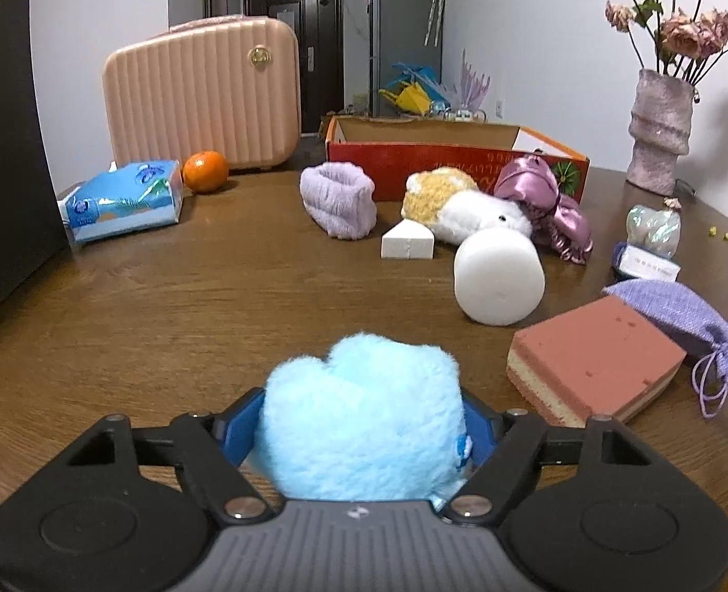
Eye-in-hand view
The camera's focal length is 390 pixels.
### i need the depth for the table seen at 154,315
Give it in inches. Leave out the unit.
10.3

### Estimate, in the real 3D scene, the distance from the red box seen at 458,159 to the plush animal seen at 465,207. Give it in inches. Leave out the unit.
5.1

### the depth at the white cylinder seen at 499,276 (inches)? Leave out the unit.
9.0

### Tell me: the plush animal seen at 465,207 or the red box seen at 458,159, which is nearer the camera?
plush animal

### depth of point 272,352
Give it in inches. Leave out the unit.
9.1

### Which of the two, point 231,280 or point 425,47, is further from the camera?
point 425,47

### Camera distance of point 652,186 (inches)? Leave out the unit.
22.9

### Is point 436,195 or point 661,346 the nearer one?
point 661,346

